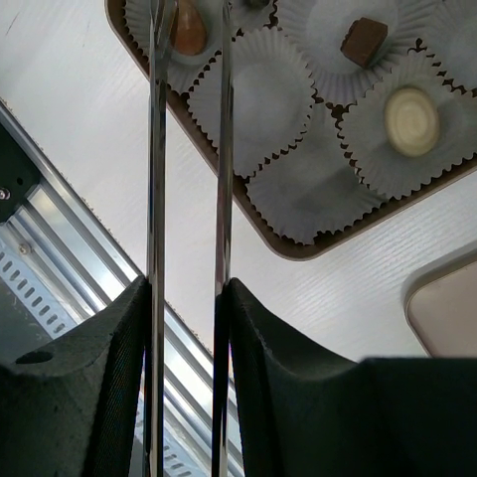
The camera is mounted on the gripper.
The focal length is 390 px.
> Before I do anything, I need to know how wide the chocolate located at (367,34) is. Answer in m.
Approx. 0.018 meters
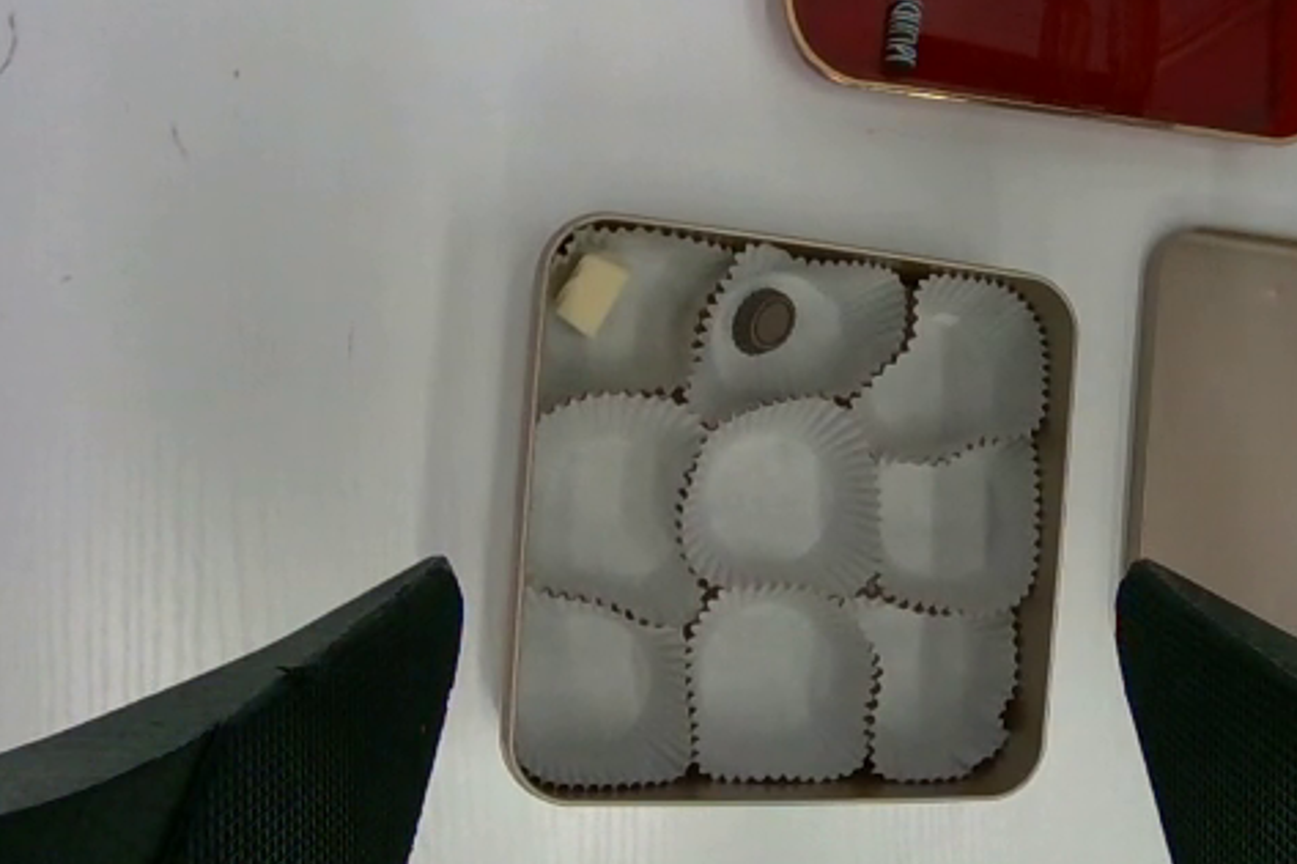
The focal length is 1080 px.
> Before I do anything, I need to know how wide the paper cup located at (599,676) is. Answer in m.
Approx. 0.058 meters
